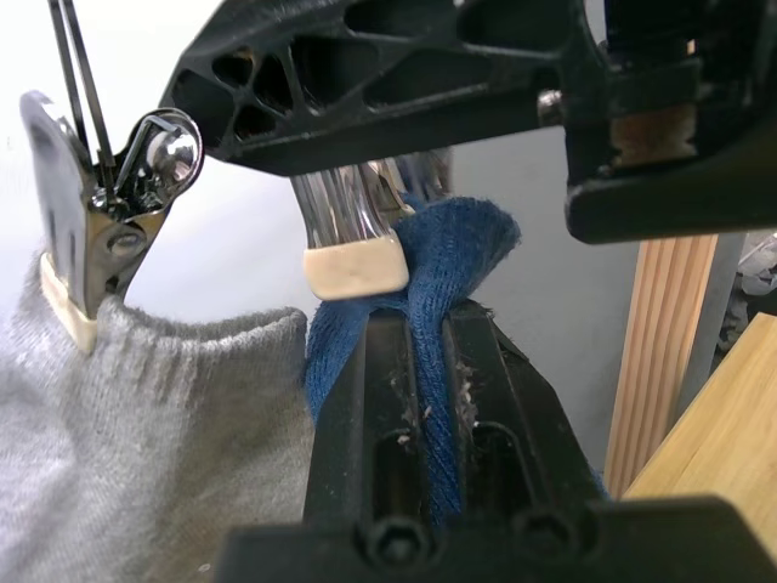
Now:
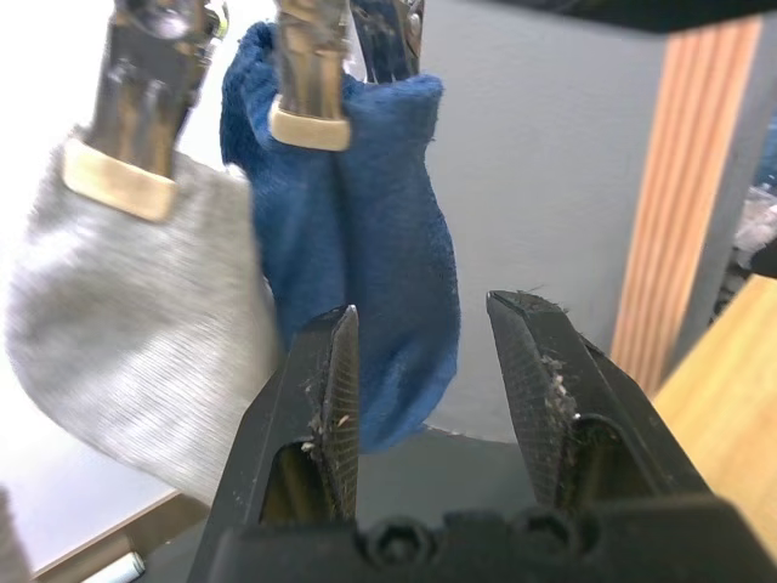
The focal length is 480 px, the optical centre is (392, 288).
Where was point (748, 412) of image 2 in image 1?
[758, 462]
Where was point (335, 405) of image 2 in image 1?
on the gripper
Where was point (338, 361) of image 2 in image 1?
on the gripper
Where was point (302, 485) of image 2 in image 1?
on the gripper
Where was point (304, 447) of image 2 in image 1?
on the gripper
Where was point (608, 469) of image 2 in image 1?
on the gripper
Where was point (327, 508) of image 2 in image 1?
on the gripper
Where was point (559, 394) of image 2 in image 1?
on the gripper
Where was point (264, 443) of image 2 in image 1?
on the gripper
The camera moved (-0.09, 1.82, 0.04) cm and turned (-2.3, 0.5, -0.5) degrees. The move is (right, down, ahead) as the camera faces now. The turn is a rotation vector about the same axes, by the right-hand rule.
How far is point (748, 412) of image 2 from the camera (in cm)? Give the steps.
In image 1: (758, 462)
Lens distortion: small
Without the rotation = (758, 462) rotated by (2.3, -0.5, 0.5) degrees = (745, 443)
Parallax in y = 443 - 412 = 31 px
Pixels from centre = 443 - 288 = 155 px
Depth = (focal length * move down - pixels from centre * move ahead) / parallax = (480 * 1.82 - 155 * 0.04) / 31 = (873.6 - 6.2) / 31 = 867.4 / 31 = 28.0 cm
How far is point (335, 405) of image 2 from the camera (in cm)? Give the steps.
In image 1: it moves with the camera, so can't triangulate
Depth by eye ≈ 7.4 cm
